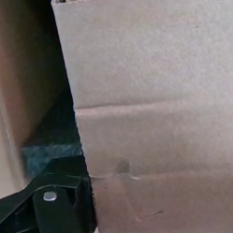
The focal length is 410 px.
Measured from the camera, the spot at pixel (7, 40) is 40.0 centimetres away.
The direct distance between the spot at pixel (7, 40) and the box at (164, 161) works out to 30.6 centimetres.
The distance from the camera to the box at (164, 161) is 13.1 centimetres.
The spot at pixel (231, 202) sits 13.2 centimetres from the camera.
